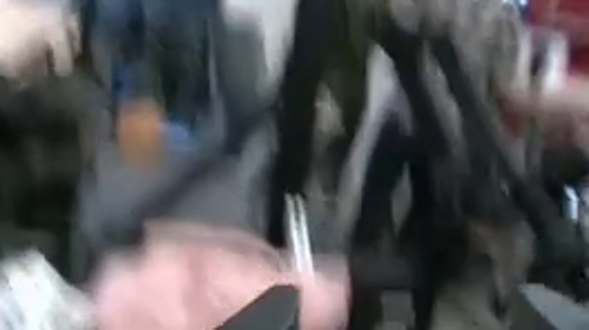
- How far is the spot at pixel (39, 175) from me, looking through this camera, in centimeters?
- approximately 61.1 cm
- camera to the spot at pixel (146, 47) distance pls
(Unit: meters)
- approximately 2.559 m
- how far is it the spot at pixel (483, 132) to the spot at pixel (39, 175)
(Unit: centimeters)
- approximately 54.1 cm
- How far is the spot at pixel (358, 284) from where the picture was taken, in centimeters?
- approximately 91.7 cm
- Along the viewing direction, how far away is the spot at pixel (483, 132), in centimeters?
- approximately 90.7 cm
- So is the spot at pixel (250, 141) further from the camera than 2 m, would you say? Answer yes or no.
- no
